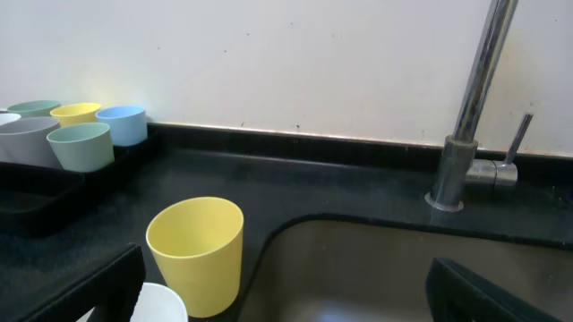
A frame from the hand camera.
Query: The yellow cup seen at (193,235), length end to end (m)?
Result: 0.101 meters.
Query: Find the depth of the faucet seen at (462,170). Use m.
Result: 0.363 meters.
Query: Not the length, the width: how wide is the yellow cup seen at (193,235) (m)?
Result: 0.069 meters.
